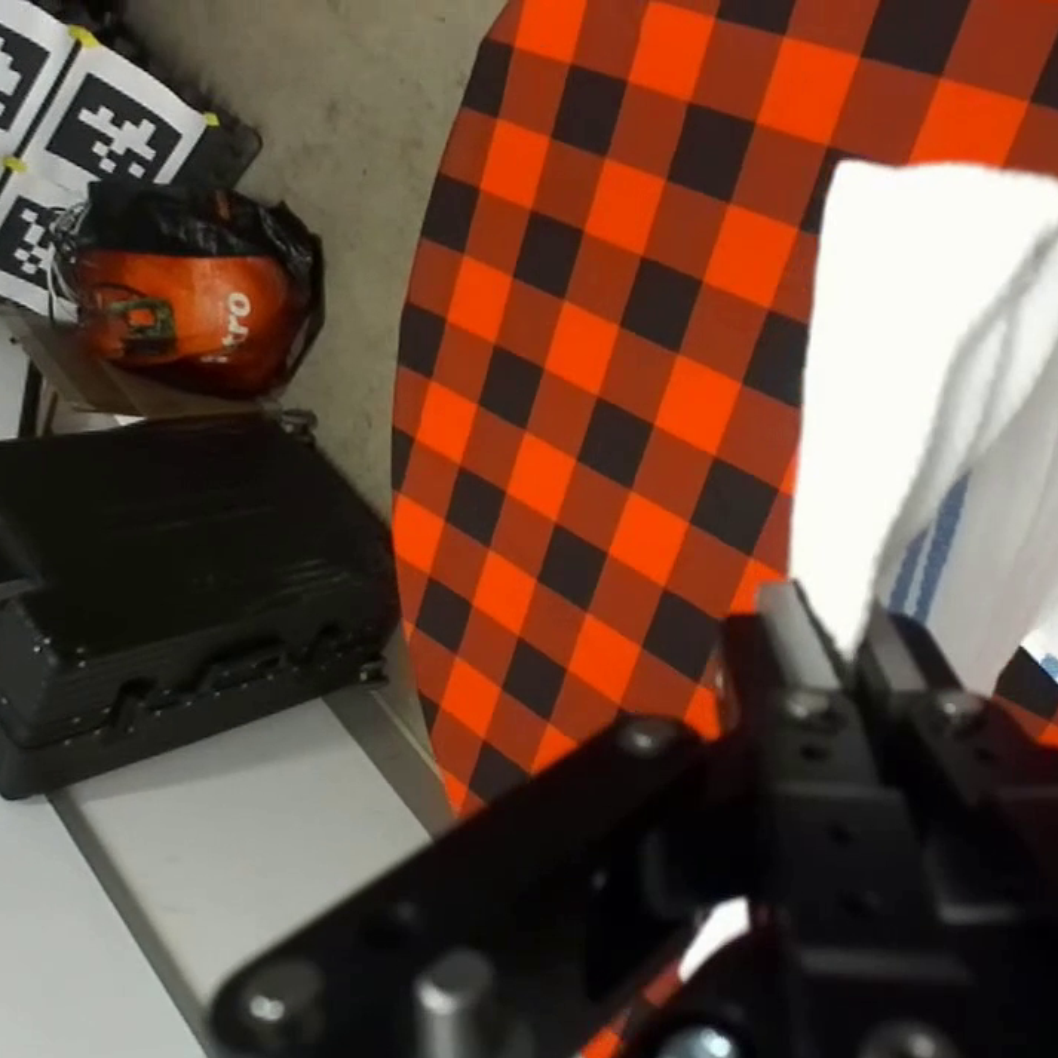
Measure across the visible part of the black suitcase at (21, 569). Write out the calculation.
True size ≈ 46.6 cm
Opposite edges: (6, 441), (47, 789)
Apparent size = √((47 - 6)² + (789 - 441)²) = 350 px
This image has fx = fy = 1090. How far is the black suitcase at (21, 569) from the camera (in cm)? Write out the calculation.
Distance = focal length × true size / apparent size = 1090 × 46.6 / 350 = 145.1 cm
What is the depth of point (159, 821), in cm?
148.3
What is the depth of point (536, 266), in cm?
62.3
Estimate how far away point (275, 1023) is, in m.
0.082
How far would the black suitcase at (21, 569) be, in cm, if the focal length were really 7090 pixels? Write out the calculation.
Distance = focal length × true size / apparent size = 7090 × 46.6 / 350 = 944.0 cm
